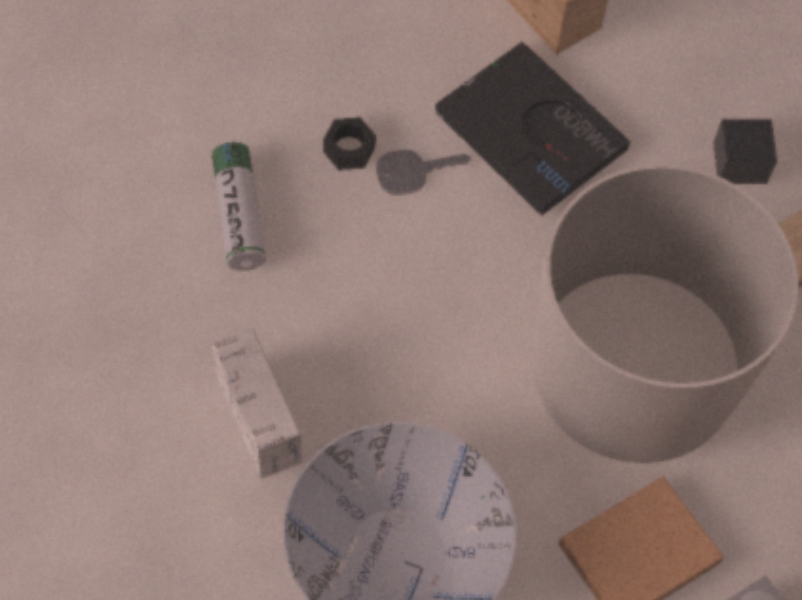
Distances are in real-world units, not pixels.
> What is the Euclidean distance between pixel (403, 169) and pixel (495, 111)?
Approximately 6.2cm
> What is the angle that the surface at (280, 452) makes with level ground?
Approximately 89°
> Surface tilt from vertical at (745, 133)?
Approximately 90°
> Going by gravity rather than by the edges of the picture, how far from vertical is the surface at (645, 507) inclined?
Approximately 90°
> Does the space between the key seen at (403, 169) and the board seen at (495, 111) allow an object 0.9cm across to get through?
No
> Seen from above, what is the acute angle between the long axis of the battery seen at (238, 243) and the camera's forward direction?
Approximately 14°
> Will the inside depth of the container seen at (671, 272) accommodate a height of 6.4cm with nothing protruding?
Yes
